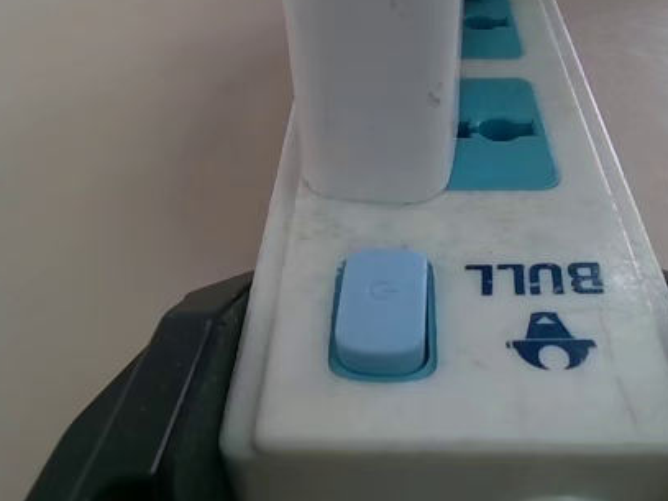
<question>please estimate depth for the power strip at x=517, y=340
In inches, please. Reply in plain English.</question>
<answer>Estimated at 3.1 inches.</answer>
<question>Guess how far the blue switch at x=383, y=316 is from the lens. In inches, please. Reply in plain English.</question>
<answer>About 3.1 inches from the camera.</answer>
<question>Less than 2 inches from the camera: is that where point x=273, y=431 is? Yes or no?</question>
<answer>no</answer>
